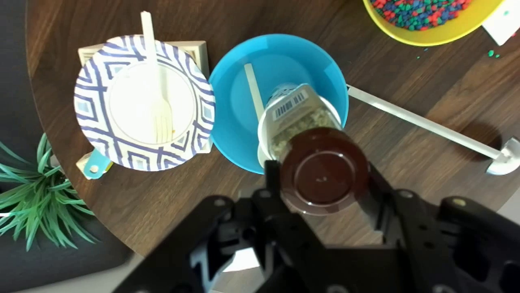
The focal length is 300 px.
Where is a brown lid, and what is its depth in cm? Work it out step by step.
Location: (323, 171)
Endpoints: (280, 171), (368, 171)
Span in pixels = 368 - 280 = 88 px
Actual span ≈ 4.2 cm
Depth = focal length × actual span / span in pixels = 300 × 4.2 / 88 = 14.3 cm
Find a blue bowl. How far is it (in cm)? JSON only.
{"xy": [287, 59], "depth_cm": 39.3}
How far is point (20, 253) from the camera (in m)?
1.116
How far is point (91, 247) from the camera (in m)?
1.125
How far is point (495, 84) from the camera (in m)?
0.426
